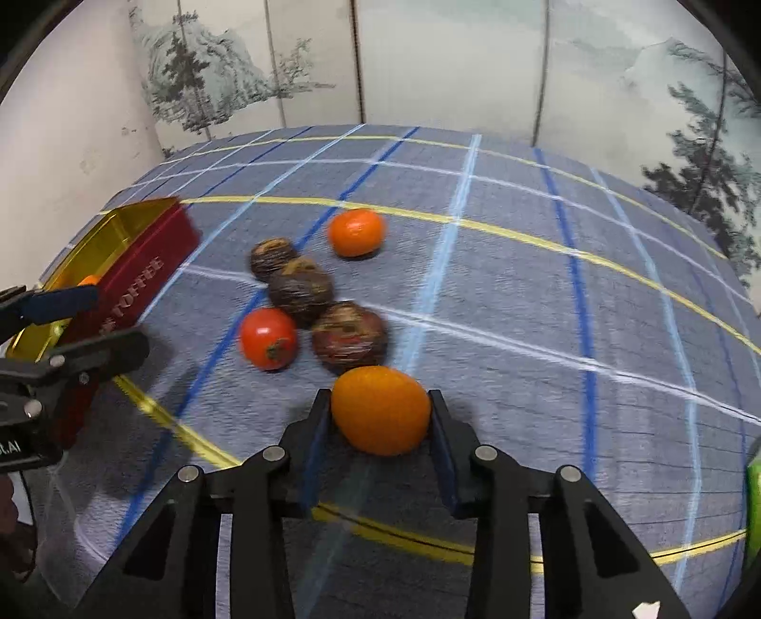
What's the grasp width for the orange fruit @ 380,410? 0.036 m
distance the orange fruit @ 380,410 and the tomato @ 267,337 Around 0.066 m, point to point.
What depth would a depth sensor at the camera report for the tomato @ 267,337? 0.129 m from the camera.
